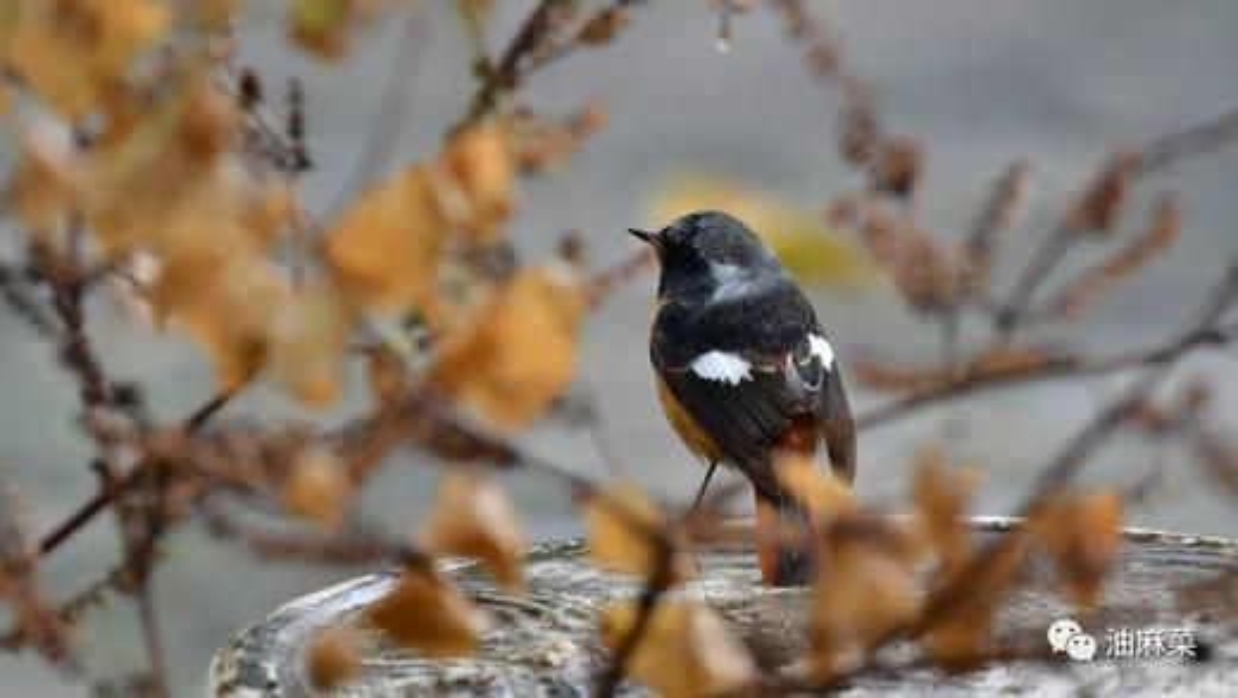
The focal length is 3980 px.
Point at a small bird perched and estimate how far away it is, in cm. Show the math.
Position in the image: (743, 370)
Opposite edges: (696, 213), (810, 575)
Apparent size = sqrt((810 - 696)^2 + (575 - 213)^2) = 380 px
Actual size: about 13.0 cm
Depth = focal length * actual size / apparent size = 3980 * 13.0 / 380 = 136.2 cm
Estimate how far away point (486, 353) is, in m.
0.658
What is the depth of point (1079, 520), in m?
0.669
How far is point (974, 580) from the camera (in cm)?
66.7
